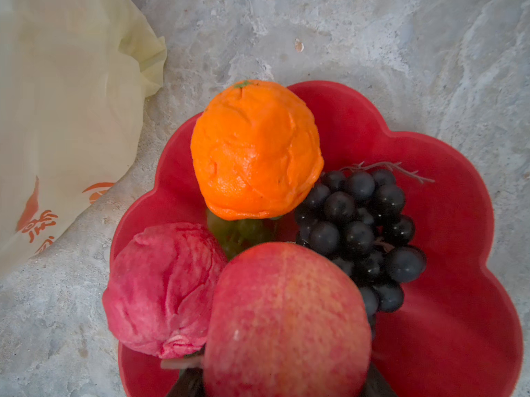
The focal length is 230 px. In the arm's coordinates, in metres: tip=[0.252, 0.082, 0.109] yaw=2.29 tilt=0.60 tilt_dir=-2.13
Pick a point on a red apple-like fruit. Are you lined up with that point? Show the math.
Red apple-like fruit: at (287, 353)
Where the gripper would land, going straight down: (278, 347)
Offset right in the image ≈ 0.009 m
Offset up in the image ≈ 0.010 m, ignoring height (the point only appears below the landing spot because of the viewpoint)
Image right, in the arm's axes = (cos(yaw), sin(yaw)) = (cos(2.29), sin(2.29)) = (-0.659, 0.752)
Image up, in the arm's axes = (-sin(yaw), cos(yaw)) = (-0.752, -0.659)
Move = offset right · image right + offset up · image up = 0.009 · (-0.659, 0.752) + 0.010 · (-0.752, -0.659) = (-0.013, 0.000) m
Goal = tip + move = (0.252, 0.082) + (-0.013, 0.000) = (0.239, 0.082) m
Length of the move = √((-0.013)² + 0.000²) = 0.013 m
Lined up (within 0.02 m)? 0.013 < 0.02, so yes
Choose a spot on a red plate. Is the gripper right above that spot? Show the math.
Red plate: at (447, 346)
Where the gripper would land, going straight down: (278, 347)
Offset right in the image ≈ 0.093 m
Offset up in the image ≈ -0.018 m
Image right, in the arm's axes = (cos(yaw), sin(yaw)) = (cos(2.29), sin(2.29)) = (-0.659, 0.752)
Image up, in the arm's axes = (-sin(yaw), cos(yaw)) = (-0.752, -0.659)
Move = offset right · image right + offset up · image up = 0.093 · (-0.659, 0.752) + (-0.018) · (-0.752, -0.659) = (-0.048, 0.082) m
Goal = tip + move = (0.252, 0.082) + (-0.048, 0.082) = (0.204, 0.164) m
Length of the move = √((-0.048)² + 0.082²) = 0.095 m
Lined up (within 0.02 m)? 0.095 ≥ 0.02, so no
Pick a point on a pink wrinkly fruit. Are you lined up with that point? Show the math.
Pink wrinkly fruit: at (157, 299)
Where the gripper would land, going straight down: (278, 347)
Offset right in the image ≈ -0.054 m
Offset up in the image ≈ 0.016 m
Image right, in the arm's axes = (cos(yaw), sin(yaw)) = (cos(2.29), sin(2.29)) = (-0.659, 0.752)
Image up, in the arm's axes = (-sin(yaw), cos(yaw)) = (-0.752, -0.659)
Move = offset right · image right + offset up · image up = -0.054 · (-0.659, 0.752) + 0.016 · (-0.752, -0.659) = (0.024, -0.051) m
Goal = tip + move = (0.252, 0.082) + (0.024, -0.051) = (0.276, 0.031) m
Length of the move = √(0.024² + (-0.051)²) = 0.056 m
Lined up (within 0.02 m)? 0.056 ≥ 0.02, so no
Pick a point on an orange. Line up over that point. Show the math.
Orange: at (255, 147)
Where the gripper would land, going straight down: (278, 347)
Offset right in the image ≈ -0.009 m
Offset up in the image ≈ 0.079 m
Image right, in the arm's axes = (cos(yaw), sin(yaw)) = (cos(2.29), sin(2.29)) = (-0.659, 0.752)
Image up, in the arm's axes = (-sin(yaw), cos(yaw)) = (-0.752, -0.659)
Move = offset right · image right + offset up · image up = -0.009 · (-0.659, 0.752) + 0.079 · (-0.752, -0.659) = (-0.053, -0.059) m
Goal = tip + move = (0.252, 0.082) + (-0.053, -0.059) = (0.199, 0.023) m
Length of the move = √((-0.053)² + (-0.059)²) = 0.079 m
Already lined up (within 0.02 m)? 0.079 ≥ 0.02, so no
